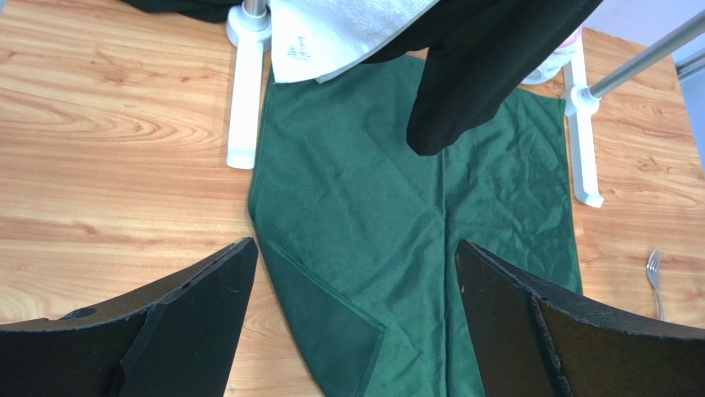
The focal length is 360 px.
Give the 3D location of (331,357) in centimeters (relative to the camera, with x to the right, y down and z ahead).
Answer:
(-2.8, 16.6, 38.2)

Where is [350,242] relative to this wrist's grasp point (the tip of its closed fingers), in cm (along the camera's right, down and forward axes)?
(-0.8, 2.9, 27.4)

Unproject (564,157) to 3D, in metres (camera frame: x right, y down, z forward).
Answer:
(0.335, -0.071, 0.575)

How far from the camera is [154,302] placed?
0.079 metres

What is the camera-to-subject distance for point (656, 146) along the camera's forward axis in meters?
0.666

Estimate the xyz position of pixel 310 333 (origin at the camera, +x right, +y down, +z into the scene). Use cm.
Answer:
(-5.0, 14.1, 38.1)

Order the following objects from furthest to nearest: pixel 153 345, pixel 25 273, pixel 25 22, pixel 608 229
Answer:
1. pixel 608 229
2. pixel 25 22
3. pixel 25 273
4. pixel 153 345

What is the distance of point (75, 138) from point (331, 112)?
276 mm

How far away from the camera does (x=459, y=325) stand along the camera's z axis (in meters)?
0.442

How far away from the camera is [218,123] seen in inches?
16.11

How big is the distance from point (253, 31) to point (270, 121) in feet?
0.349

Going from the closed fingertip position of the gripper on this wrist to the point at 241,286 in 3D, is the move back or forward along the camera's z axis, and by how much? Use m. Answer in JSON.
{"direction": "back", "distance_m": 0.020}

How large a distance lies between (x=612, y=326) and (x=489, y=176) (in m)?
0.478

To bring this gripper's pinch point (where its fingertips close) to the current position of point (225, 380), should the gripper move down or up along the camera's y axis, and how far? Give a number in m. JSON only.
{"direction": "down", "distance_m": 0.039}

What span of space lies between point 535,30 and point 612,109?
514mm

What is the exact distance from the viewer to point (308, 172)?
428 millimetres

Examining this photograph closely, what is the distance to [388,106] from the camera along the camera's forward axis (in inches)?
19.26

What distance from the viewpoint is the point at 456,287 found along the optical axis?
453 mm

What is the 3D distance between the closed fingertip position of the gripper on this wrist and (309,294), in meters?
0.261

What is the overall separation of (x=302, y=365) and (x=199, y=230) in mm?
178

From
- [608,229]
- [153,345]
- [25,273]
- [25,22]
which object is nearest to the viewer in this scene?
[153,345]

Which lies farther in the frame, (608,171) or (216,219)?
(608,171)

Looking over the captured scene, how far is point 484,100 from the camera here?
330 mm

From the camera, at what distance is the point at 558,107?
59.9 centimetres

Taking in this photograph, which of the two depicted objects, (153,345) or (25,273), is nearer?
(153,345)

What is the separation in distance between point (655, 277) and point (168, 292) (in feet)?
2.389

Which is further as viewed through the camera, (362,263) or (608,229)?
(608,229)
